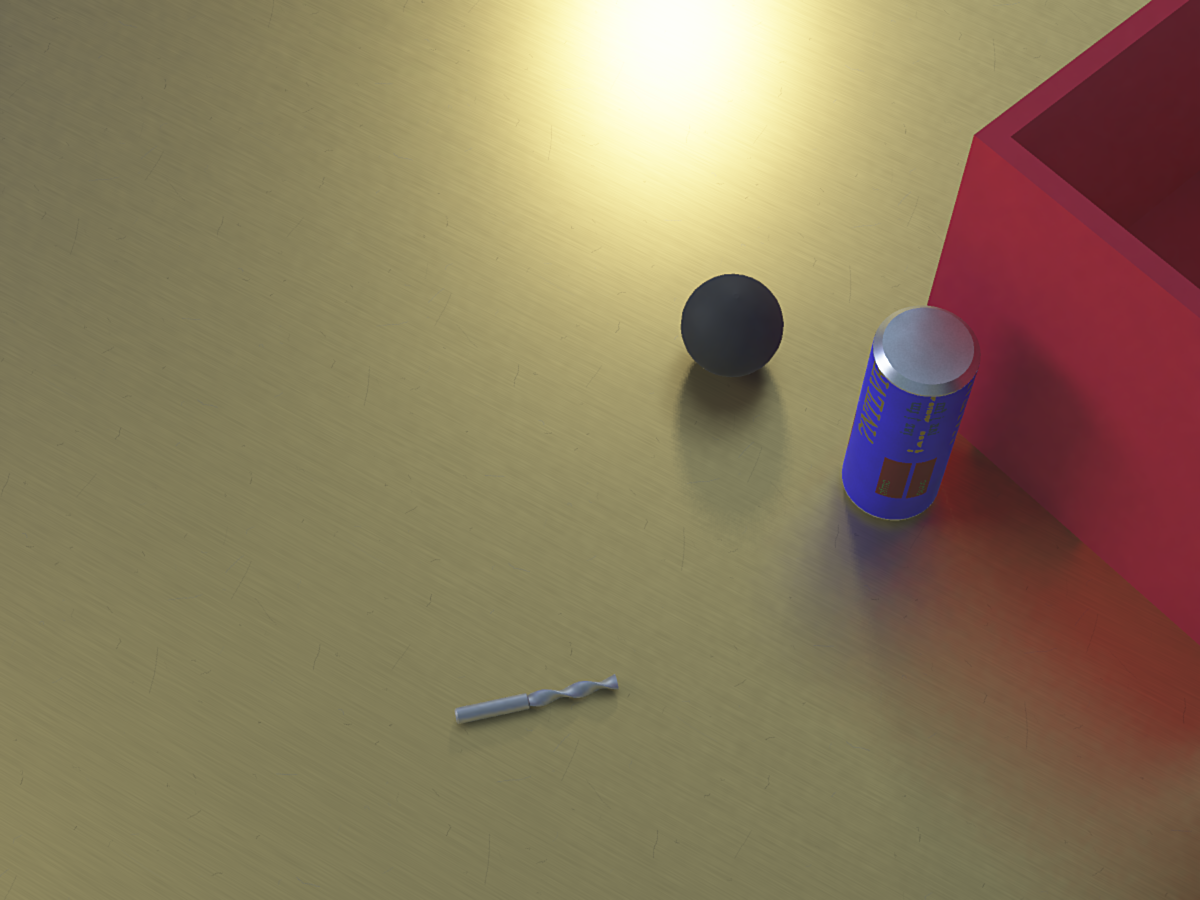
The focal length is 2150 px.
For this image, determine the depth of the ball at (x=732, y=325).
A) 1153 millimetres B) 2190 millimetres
A
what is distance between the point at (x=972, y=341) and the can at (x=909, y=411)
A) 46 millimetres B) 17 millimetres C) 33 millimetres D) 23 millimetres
A
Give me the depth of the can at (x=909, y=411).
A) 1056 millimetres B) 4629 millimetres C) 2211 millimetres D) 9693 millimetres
A
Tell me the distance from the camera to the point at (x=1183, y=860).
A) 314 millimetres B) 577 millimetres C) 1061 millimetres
C
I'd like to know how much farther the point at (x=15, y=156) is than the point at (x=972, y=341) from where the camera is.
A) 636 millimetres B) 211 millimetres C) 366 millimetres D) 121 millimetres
B
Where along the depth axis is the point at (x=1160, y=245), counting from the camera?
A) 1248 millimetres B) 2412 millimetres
A
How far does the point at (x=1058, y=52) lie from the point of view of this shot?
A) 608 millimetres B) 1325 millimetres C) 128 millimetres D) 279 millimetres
B
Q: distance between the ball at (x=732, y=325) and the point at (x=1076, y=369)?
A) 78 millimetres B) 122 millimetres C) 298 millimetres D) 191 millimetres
D
